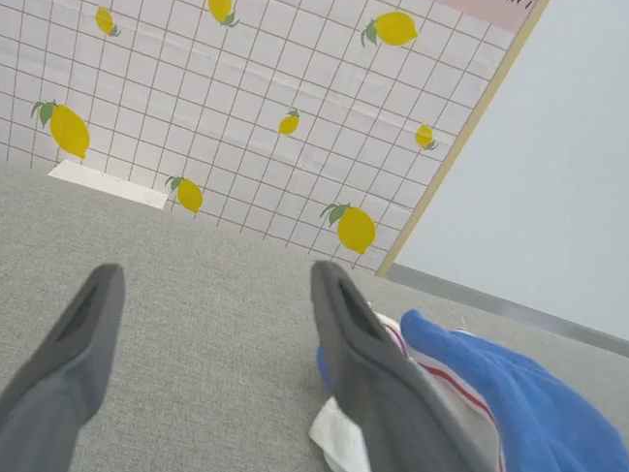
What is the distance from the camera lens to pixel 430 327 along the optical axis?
11.84 inches

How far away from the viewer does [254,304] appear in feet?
1.071

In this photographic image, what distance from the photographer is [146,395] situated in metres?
0.218

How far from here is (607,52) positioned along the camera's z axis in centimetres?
106.5

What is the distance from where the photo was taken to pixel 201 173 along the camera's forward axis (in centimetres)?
89.2

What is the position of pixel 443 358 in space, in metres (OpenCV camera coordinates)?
(0.069, 0.067, 0.283)

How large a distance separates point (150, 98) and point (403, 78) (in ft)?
1.436

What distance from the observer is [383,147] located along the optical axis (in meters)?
0.909

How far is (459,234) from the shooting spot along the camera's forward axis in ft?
4.025

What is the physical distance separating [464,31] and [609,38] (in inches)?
15.47

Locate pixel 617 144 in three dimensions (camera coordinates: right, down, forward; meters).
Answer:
(0.629, -0.193, 1.160)

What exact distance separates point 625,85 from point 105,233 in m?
1.132

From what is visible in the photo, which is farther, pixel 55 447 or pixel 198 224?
pixel 198 224

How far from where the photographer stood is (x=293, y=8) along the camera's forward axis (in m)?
0.780

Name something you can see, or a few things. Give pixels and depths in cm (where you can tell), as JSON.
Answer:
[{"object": "garment", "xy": [558, 456]}, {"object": "lemon-patterned wall panel", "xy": [122, 58], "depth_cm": 77.6}]

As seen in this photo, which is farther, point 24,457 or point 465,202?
point 465,202

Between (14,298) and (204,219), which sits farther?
(204,219)

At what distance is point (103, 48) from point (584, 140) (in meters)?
1.005
